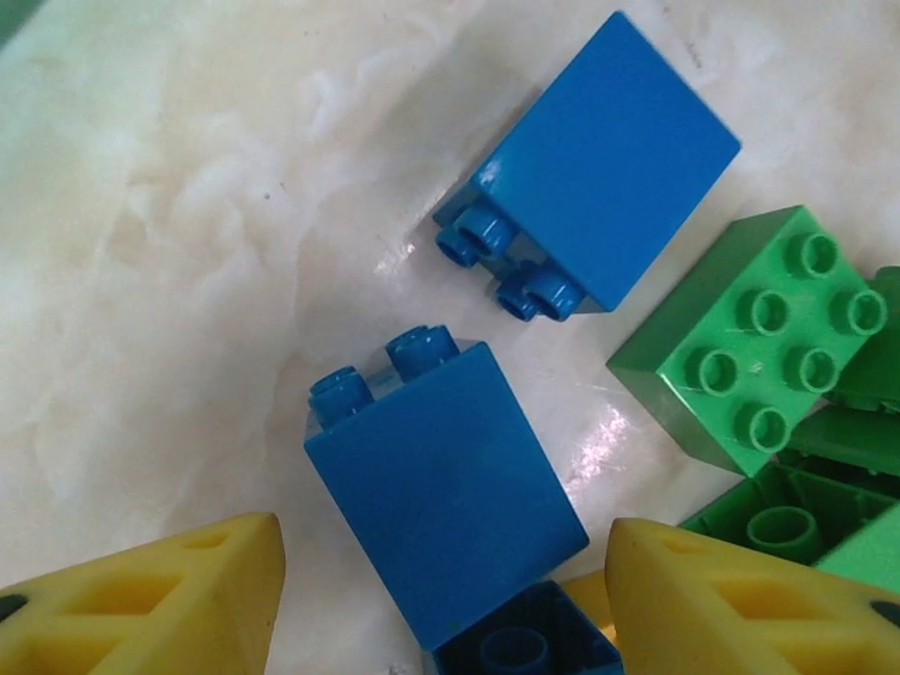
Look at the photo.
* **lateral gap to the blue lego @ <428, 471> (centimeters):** 0.3 to the left
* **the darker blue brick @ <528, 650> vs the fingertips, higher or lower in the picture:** lower
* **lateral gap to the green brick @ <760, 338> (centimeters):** 6.3 to the right
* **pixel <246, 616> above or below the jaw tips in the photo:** below
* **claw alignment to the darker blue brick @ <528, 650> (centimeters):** 1.6 to the right, then 2.6 down
